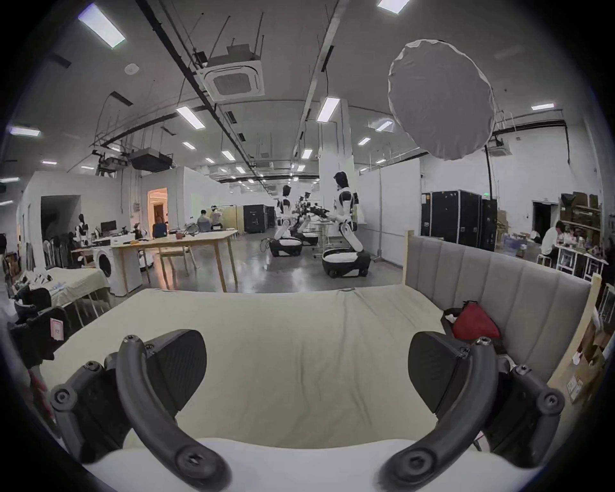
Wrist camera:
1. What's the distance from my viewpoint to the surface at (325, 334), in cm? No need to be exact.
Its depth is about 70 centimetres.
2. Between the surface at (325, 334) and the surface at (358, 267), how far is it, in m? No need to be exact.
Best guess: 1.92 metres.
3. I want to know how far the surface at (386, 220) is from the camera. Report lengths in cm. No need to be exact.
About 308 centimetres from the camera.
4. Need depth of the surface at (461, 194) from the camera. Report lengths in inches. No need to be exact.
Estimated at 109 inches.
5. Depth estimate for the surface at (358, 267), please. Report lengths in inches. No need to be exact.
Approximately 99 inches.
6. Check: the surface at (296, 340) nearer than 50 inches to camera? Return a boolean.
True
